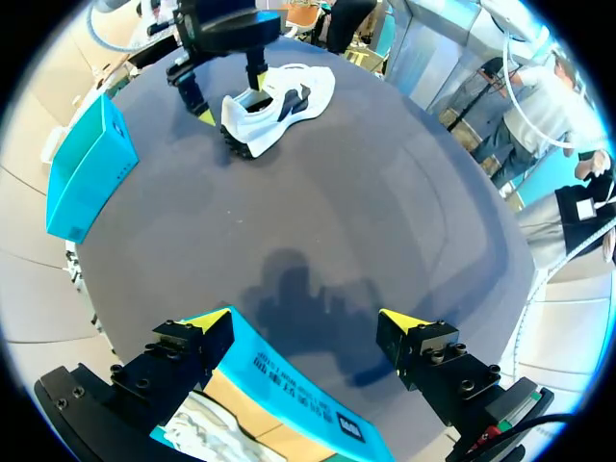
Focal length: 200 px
Relative to the camera, the point at column 309, row 258 sits at a depth of 0.313 m.
Measured from the camera, the point at column 275, row 404 is 0.150 m away.
Seen from the camera, the point at column 171, row 324 lies at a depth of 0.069 m.
From the viewpoint of this photo, the point at column 169, row 329 is 0.064 m away.
The image puts the point at column 237, row 169 at a depth of 0.343 m.
The point at column 349, row 250 sits 0.319 m from the camera.
From where the picture was taken, the point at column 392, row 159 is about 0.362 m away.
